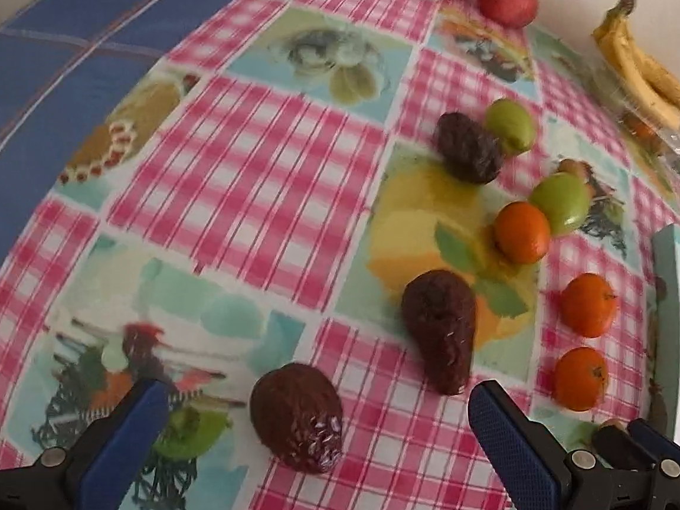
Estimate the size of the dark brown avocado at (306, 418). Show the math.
Real size ≈ 3.4 cm
Endpoints: (249, 418), (343, 418)
Size in pixels = 343 - 249 = 94 px
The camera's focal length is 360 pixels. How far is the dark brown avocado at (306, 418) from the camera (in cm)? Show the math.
Depth = focal length * real size / size in pixels = 360 * 3.4 / 94 = 13.0 cm
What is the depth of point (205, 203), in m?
0.175
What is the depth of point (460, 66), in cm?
25.4
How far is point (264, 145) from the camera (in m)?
0.193
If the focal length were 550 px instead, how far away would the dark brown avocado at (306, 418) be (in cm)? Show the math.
Depth = focal length * real size / size in pixels = 550 * 3.4 / 94 = 19.9 cm
